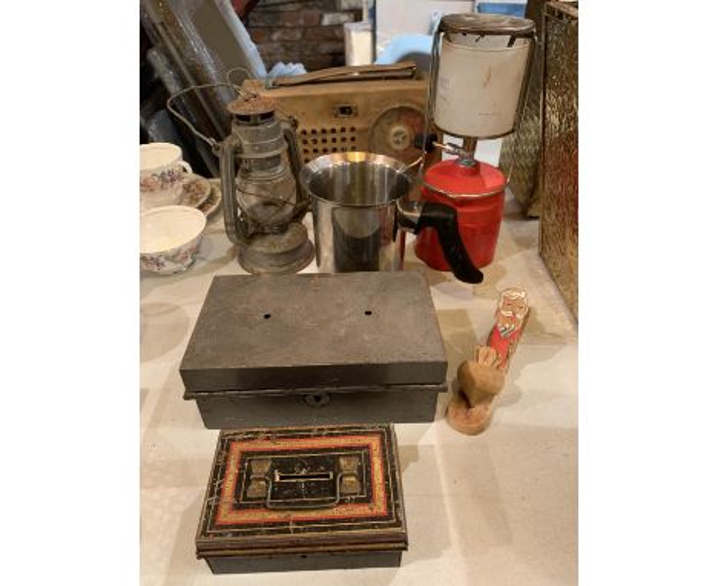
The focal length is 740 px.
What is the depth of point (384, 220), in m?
0.781
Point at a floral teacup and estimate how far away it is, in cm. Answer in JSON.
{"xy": [161, 175], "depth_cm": 93.8}
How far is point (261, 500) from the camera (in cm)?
58.4
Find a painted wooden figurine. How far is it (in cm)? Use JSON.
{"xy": [488, 365], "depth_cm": 69.7}
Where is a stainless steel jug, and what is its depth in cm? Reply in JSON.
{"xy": [373, 215], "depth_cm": 77.2}
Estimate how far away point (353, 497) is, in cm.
58.4
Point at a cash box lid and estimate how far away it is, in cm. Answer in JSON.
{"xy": [315, 333], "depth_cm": 67.8}
